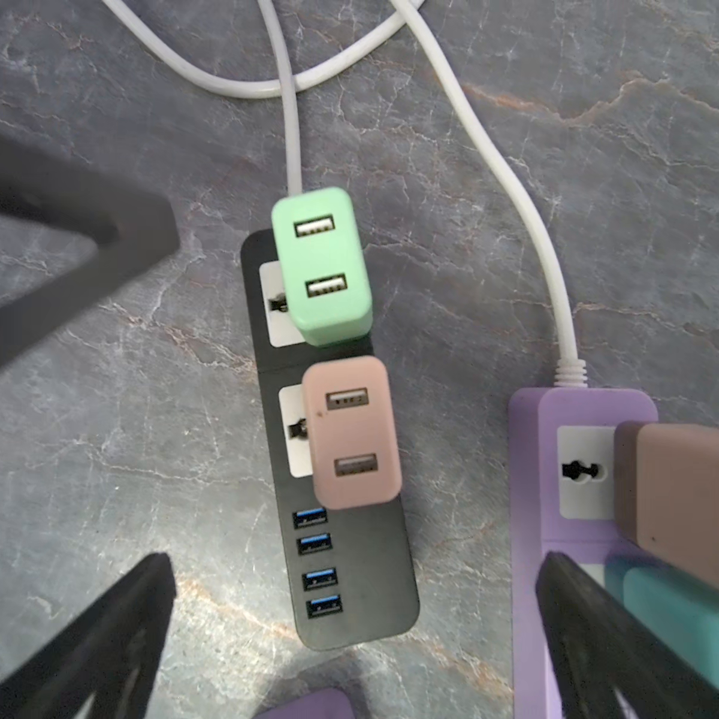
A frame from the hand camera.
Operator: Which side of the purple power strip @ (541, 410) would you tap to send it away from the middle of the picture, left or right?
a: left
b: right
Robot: a
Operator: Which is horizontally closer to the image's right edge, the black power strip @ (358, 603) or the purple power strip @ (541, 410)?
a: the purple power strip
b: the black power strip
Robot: a
